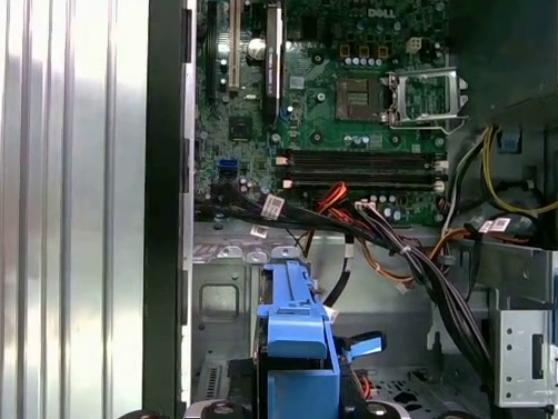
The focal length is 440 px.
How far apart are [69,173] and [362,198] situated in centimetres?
27.5

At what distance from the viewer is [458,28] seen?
413 mm

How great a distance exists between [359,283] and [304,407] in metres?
0.316

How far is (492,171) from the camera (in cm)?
43.9

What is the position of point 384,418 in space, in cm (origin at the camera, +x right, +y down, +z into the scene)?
(2.5, 5.0, 10.6)

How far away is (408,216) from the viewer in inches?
16.62

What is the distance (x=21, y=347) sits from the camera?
406 mm

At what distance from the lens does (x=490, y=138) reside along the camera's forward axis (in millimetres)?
415

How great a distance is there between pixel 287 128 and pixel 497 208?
20.4 centimetres

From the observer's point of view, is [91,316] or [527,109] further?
[91,316]

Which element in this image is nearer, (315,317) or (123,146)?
(315,317)

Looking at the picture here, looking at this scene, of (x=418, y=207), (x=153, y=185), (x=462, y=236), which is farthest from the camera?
(x=418, y=207)

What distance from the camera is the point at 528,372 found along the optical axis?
280 millimetres

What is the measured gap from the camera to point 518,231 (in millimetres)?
381

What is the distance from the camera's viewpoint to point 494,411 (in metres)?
0.302

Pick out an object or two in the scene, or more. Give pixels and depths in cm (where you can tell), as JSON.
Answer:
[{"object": "ribbed tabletop", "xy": [47, 157], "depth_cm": 40.6}, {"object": "carrier", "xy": [297, 343], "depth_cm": 12.6}, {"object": "loose wires", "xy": [411, 261]}, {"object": "cage floor", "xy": [229, 299], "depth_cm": 41.8}]

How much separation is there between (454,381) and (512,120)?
242mm

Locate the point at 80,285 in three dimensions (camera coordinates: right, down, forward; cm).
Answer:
(-18.7, 7.1, 40.9)
